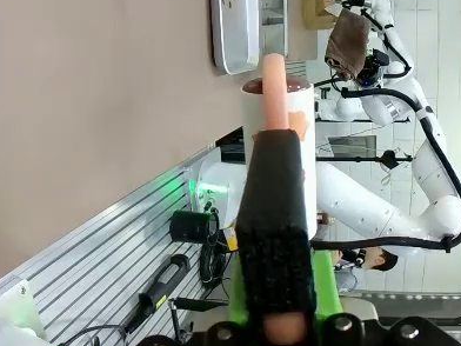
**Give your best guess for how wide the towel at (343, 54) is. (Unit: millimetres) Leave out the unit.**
91

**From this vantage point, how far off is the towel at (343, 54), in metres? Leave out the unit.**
0.970

